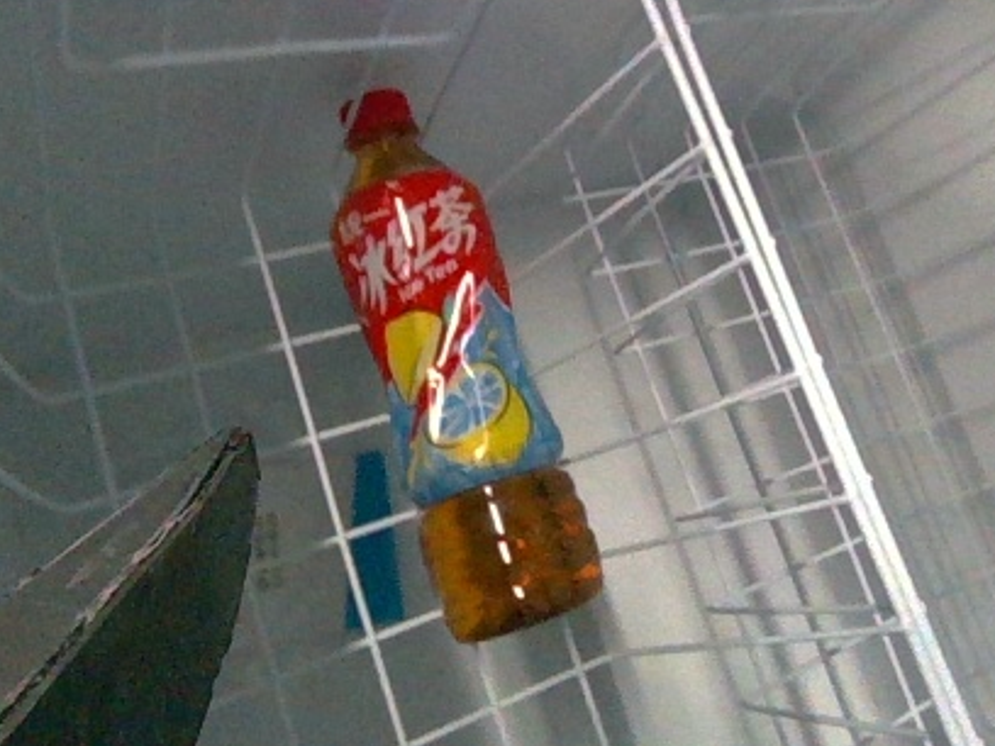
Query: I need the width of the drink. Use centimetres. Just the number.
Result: 5.2
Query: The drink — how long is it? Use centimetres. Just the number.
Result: 21.0
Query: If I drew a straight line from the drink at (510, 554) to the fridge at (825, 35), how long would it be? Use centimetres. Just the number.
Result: 32.1
